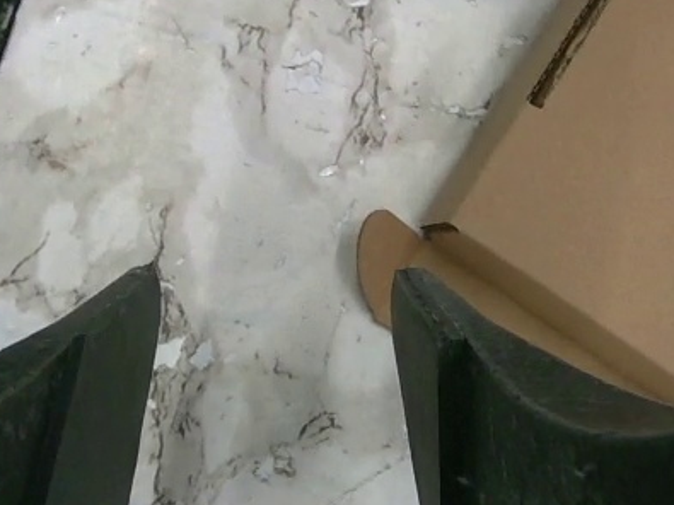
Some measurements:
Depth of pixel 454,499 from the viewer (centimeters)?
Estimated at 9.9 centimeters.
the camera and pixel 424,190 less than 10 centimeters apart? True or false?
false
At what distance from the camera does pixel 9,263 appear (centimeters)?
That's 19.3 centimeters.
